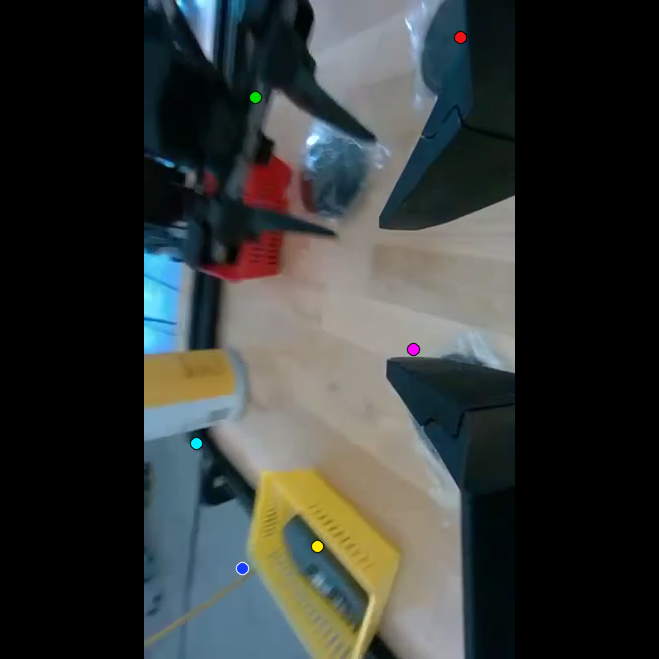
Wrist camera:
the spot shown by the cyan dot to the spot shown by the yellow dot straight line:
0.32 m
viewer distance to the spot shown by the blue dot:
2.21 m
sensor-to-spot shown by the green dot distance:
0.20 m
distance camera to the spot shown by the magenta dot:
0.27 m
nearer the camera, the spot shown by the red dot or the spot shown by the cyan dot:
the spot shown by the red dot
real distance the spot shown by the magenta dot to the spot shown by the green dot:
0.21 m
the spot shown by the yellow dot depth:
0.31 m
